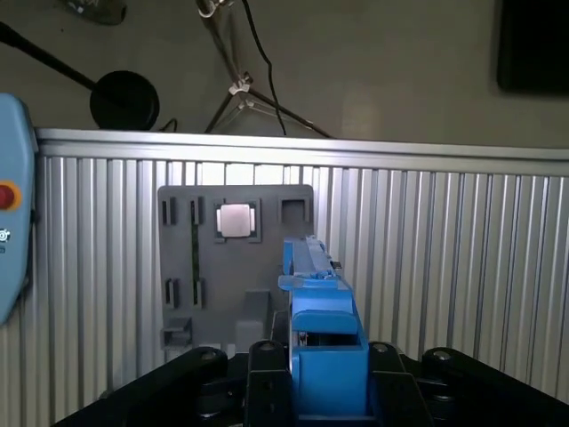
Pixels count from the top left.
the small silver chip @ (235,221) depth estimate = 45.3 cm
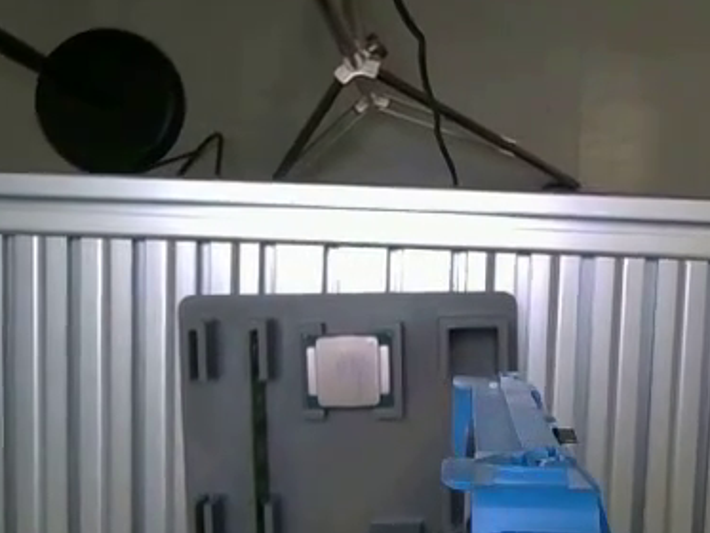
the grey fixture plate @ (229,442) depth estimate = 46.6 cm
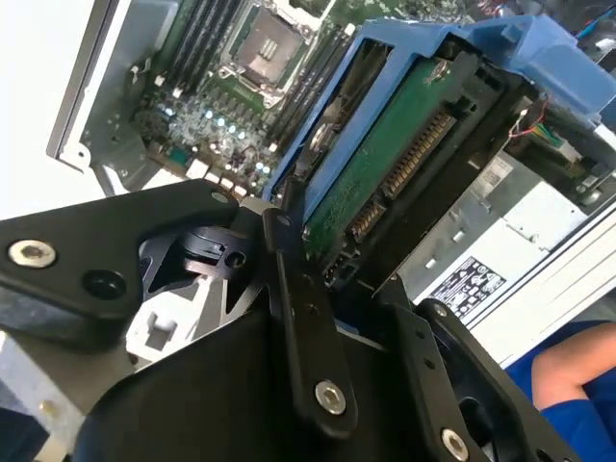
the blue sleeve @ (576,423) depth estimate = 73.5 cm
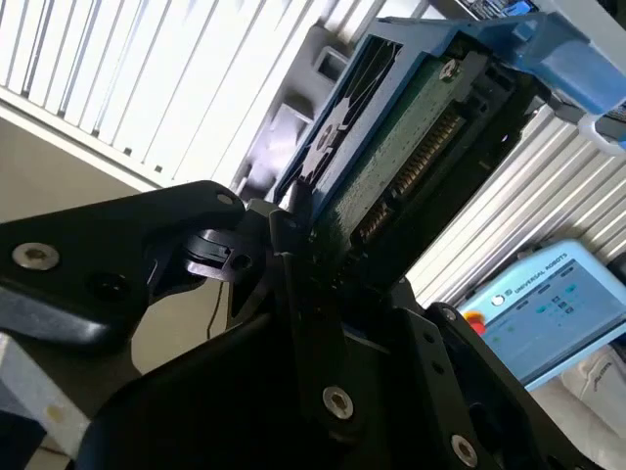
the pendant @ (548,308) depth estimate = 54.6 cm
